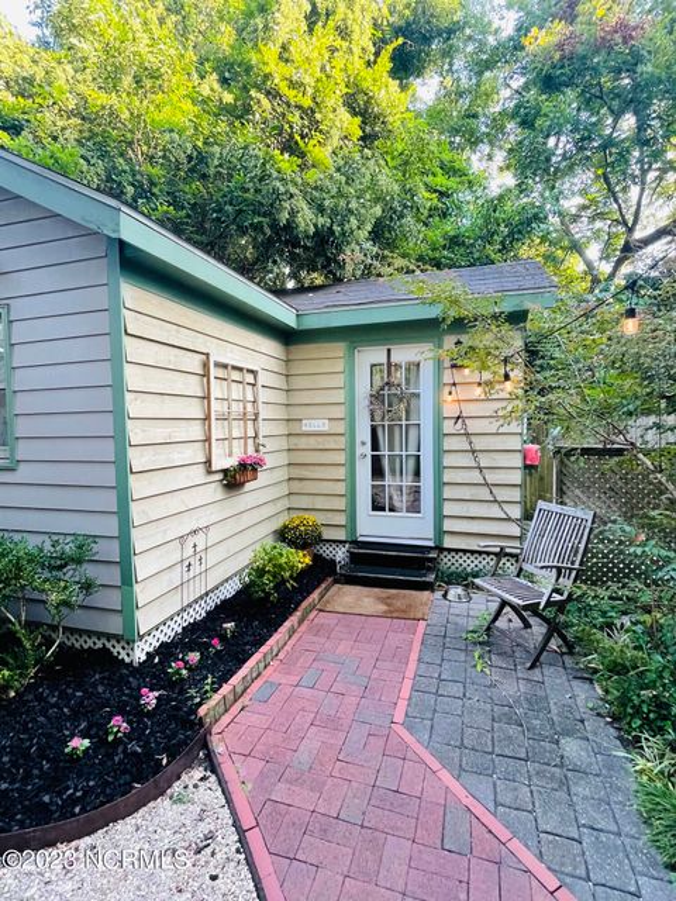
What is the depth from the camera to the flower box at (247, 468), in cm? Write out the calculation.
Edge pixels: (222, 479), (266, 460)
Real size parallel to the image plane ≈ 41.4 cm
Size in pixels = √((266 - 222)² + (479 - 460)²) = 48 px
Focal length ≈ 430 px
Depth = focal length × real size / size in pixels = 430 × 41.4 / 48 = 370.9 cm
